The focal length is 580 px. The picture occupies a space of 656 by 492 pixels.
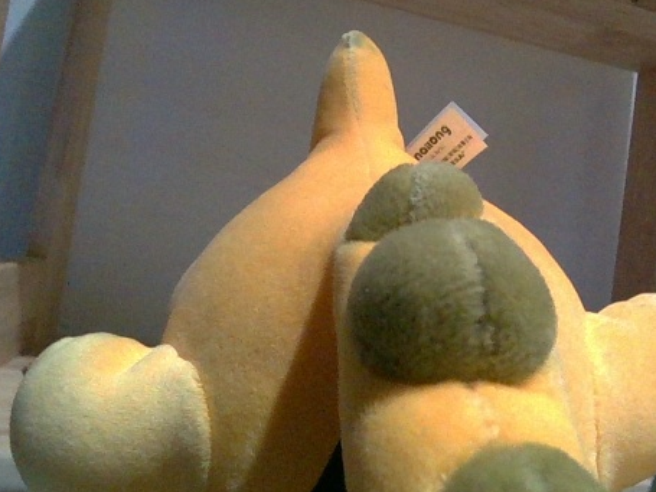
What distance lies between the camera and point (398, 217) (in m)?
0.076

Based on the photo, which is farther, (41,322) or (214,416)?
(41,322)

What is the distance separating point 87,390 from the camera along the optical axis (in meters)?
0.122

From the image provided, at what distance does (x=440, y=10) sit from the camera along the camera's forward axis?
1.807 feet

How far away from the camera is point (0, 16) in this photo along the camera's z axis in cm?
30.5

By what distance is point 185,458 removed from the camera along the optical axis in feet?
0.383

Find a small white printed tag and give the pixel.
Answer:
[447,136]

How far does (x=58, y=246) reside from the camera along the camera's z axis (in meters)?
0.496

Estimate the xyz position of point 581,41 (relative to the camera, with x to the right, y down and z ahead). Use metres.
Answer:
(0.269, -0.218, 0.580)

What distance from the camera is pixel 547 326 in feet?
0.208

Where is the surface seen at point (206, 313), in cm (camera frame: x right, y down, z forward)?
(-2.6, 1.5, 12.8)

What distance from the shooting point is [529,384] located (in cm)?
6.1

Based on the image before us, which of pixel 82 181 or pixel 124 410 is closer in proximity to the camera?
pixel 124 410

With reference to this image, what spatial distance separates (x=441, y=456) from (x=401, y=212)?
0.032 m

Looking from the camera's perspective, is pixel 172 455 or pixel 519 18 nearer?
pixel 172 455

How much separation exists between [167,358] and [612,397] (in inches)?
3.89

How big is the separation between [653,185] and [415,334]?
65.4 centimetres

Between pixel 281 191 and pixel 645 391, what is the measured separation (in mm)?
99
